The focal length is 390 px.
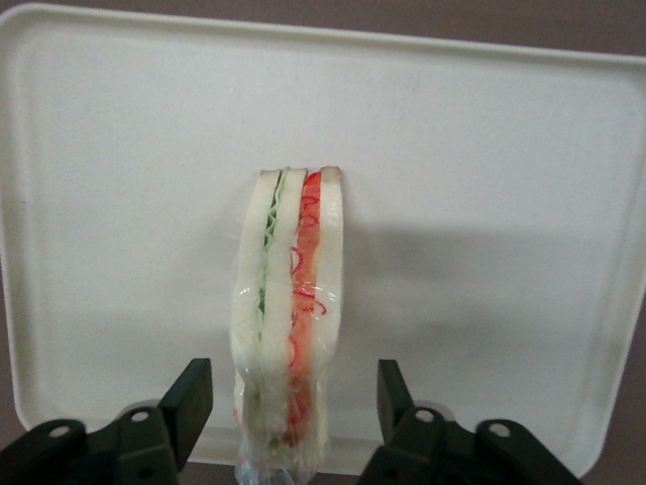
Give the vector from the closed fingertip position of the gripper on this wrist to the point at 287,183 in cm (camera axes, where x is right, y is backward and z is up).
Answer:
(-0.9, -4.9, 8.7)

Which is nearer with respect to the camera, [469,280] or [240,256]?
[240,256]

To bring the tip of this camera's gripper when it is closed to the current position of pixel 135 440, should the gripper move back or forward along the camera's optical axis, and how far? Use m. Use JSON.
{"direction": "back", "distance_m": 0.062}

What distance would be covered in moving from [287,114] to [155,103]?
7.4 cm

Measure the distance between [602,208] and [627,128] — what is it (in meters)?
0.046

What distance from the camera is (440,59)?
0.212m

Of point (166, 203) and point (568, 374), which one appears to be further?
point (568, 374)

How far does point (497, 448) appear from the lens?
0.315ft

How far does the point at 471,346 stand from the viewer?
0.811 ft

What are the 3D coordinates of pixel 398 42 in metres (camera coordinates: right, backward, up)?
(0.039, -0.208, 0.109)

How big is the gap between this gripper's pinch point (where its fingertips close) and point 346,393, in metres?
0.102

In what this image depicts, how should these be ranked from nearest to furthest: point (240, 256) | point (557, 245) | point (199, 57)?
point (240, 256)
point (199, 57)
point (557, 245)

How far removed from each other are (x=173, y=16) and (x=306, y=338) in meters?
0.184

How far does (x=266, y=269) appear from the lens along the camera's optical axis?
172mm

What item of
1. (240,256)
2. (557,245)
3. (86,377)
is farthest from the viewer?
(86,377)

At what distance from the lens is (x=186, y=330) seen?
247mm

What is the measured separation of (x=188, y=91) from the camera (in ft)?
0.709

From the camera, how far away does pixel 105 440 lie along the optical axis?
107 millimetres

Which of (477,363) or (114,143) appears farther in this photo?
(477,363)

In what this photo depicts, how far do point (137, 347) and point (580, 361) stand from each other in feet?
0.932

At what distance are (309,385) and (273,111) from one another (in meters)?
0.146

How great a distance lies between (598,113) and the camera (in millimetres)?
218

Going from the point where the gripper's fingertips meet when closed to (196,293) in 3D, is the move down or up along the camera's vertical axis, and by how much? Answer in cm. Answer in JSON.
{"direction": "up", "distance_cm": 2.4}

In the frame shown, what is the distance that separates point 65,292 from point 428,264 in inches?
8.84

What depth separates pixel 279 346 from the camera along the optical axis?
0.513 ft

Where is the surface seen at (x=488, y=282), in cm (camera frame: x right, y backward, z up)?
(9.9, -23.8, -2.1)

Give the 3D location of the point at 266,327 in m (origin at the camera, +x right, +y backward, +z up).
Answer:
(-0.024, -0.159, -0.032)
